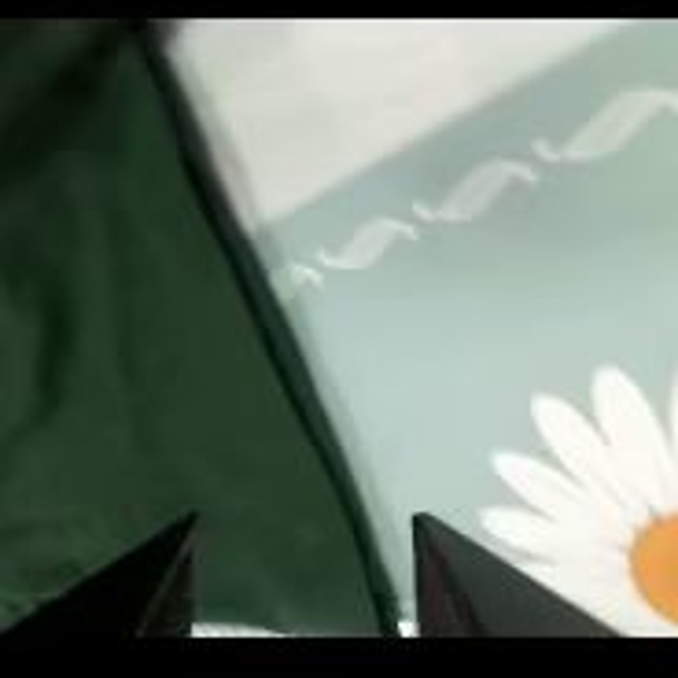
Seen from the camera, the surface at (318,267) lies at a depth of 262 mm.
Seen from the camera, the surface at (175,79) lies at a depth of 260 mm.
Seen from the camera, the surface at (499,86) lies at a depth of 210 mm.
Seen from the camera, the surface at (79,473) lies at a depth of 386 mm.
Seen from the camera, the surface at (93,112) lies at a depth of 283 mm.
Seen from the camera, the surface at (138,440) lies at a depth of 349 mm.
